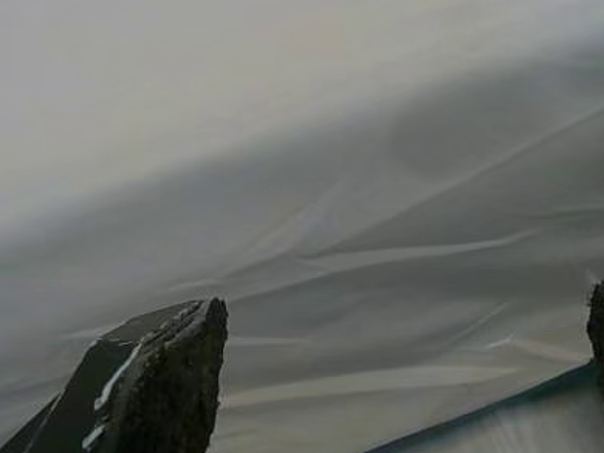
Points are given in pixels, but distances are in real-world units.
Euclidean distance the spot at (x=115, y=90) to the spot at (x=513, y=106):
4.3 inches.
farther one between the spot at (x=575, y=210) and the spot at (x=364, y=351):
The spot at (x=364, y=351).
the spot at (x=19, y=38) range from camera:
7.3 inches.
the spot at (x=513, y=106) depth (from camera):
6.8 inches.
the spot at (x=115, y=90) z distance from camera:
6.9 inches.
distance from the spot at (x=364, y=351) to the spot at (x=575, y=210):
3.7 inches.
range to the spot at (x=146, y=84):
6.8 inches.
